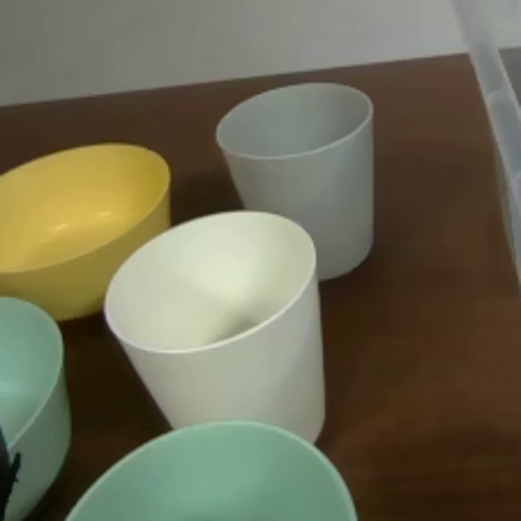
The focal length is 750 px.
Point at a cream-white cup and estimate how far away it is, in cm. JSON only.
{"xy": [213, 293], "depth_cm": 31.0}
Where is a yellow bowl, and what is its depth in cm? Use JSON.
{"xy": [42, 231], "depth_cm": 44.5}
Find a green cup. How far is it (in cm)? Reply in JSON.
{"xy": [222, 501], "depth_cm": 21.5}
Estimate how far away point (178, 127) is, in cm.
56.6
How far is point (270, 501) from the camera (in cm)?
21.1
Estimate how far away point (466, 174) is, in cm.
45.9
